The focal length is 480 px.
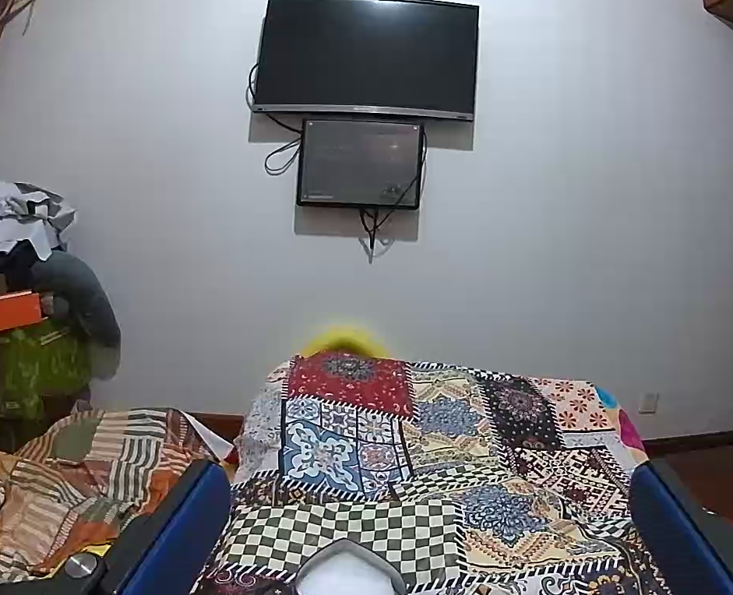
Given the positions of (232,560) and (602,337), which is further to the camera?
(602,337)

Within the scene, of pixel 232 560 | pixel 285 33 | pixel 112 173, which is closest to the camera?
pixel 232 560

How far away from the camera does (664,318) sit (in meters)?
1.652

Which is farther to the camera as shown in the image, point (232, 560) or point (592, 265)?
point (592, 265)

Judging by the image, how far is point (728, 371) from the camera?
5.565ft

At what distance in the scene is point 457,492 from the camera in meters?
0.533

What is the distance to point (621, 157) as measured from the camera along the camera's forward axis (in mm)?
1551

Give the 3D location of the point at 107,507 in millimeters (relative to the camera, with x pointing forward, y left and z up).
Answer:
(741, 499, -376)

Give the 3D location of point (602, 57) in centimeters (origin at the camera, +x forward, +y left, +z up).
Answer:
(149.1, -85.5, 93.4)

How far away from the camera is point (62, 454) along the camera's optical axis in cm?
90.4

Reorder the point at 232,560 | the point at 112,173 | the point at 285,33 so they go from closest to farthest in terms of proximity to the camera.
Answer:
the point at 232,560 < the point at 285,33 < the point at 112,173

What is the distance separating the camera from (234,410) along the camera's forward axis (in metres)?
1.707

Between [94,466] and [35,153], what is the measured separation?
1362 mm

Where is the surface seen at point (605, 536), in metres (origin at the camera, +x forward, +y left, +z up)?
(0.470, -0.281, -0.287)

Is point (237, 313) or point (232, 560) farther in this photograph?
point (237, 313)

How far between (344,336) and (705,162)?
5.276 ft

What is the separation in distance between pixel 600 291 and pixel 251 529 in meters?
1.565

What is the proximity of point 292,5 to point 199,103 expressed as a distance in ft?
1.515

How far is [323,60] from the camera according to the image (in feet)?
4.752

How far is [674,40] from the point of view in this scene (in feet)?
4.814

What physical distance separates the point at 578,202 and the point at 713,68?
97.0 centimetres

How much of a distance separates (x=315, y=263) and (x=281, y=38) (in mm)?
790

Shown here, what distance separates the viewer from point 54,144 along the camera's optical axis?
1.534 metres
